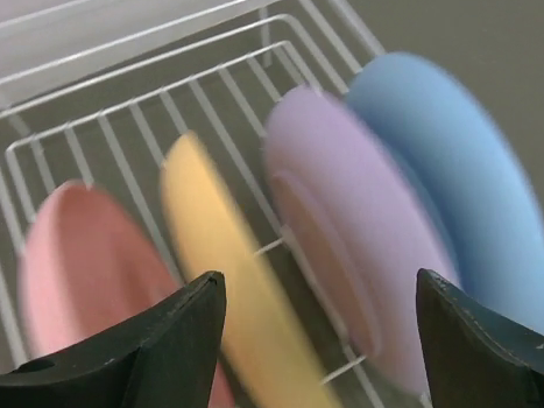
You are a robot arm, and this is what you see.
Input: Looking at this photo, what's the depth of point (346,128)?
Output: Roughly 20.1 centimetres
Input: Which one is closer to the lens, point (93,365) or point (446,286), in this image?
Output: Point (93,365)
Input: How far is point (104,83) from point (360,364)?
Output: Roughly 35.8 centimetres
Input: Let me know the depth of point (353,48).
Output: Roughly 49.0 centimetres
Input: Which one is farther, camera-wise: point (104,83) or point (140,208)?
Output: Point (104,83)
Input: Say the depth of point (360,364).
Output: Roughly 33.3 centimetres
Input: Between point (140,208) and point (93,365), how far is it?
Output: Roughly 33.6 centimetres
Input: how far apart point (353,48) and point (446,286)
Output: Roughly 41.7 centimetres
